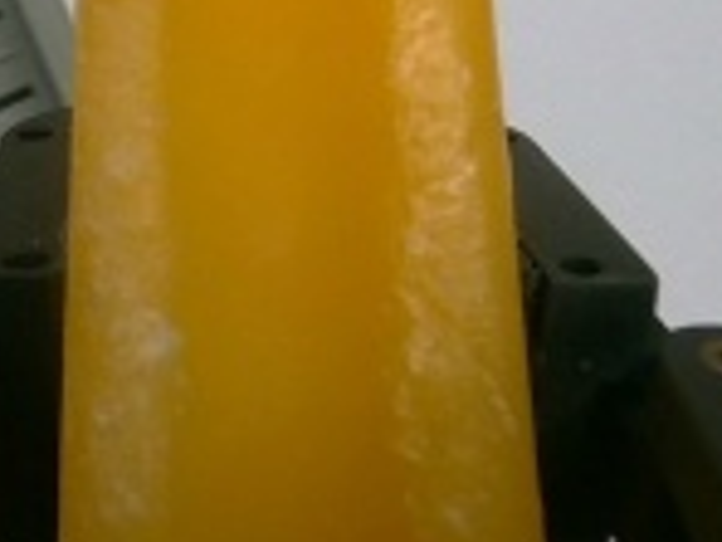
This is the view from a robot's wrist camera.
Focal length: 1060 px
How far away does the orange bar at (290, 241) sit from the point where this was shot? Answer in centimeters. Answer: 7.5 centimeters
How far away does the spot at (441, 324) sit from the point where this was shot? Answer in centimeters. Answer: 7.6 centimeters
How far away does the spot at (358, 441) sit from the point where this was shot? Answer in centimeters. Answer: 7.3 centimeters
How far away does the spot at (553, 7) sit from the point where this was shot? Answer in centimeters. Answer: 26.3 centimeters
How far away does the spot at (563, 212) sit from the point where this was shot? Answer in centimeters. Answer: 9.5 centimeters
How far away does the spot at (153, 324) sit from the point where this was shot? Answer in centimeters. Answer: 7.3 centimeters
